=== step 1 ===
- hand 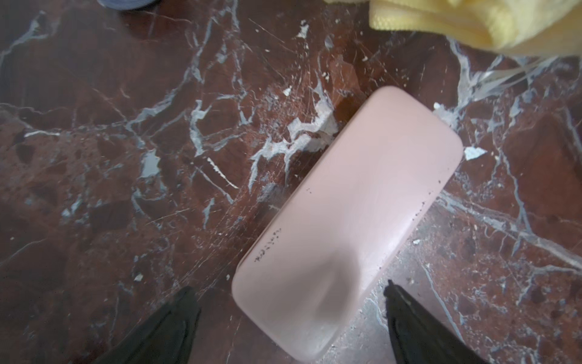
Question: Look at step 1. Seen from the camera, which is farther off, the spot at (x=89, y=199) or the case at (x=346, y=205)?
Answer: spot at (x=89, y=199)

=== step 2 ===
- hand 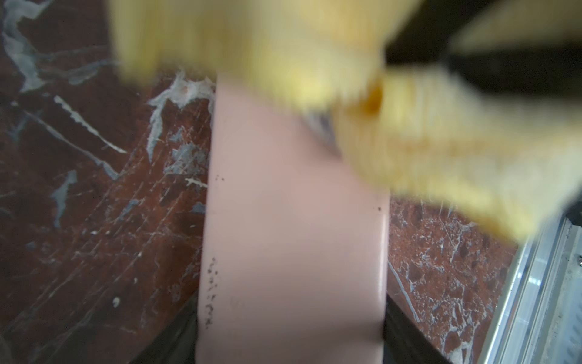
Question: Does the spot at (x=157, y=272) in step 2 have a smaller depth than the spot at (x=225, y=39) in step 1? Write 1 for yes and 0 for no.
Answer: 1

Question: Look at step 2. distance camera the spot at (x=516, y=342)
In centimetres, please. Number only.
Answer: 17.6

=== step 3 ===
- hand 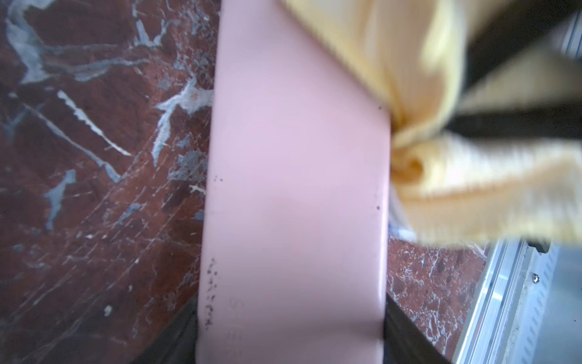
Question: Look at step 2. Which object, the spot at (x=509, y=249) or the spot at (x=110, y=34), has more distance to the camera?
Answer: spot at (x=509, y=249)

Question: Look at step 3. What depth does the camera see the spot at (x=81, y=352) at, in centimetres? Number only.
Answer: 8.1

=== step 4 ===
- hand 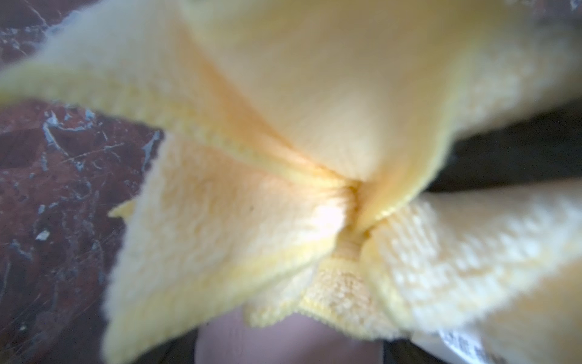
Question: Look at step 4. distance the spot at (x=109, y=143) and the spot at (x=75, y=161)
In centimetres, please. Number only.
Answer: 1.9

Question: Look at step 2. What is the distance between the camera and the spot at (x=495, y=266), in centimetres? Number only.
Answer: 17.0

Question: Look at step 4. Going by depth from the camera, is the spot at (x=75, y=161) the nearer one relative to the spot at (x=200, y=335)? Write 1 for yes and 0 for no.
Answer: 0

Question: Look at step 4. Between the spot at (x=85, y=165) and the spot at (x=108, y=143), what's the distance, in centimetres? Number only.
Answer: 1.6

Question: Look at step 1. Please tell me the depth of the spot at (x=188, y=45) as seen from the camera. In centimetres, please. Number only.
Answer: 16.7

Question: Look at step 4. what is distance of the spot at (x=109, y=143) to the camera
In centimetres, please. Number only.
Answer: 11.1

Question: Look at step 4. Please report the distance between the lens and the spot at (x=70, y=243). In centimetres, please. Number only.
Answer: 10.4

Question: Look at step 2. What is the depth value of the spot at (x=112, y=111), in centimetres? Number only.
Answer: 9.0

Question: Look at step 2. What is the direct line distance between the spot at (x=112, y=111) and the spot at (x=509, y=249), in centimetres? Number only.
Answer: 29.6

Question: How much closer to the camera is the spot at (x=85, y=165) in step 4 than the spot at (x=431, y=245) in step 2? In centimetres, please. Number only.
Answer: 3.9

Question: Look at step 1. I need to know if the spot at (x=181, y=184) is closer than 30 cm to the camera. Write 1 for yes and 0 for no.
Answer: 1

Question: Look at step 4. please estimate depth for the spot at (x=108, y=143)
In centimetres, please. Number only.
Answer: 11.1

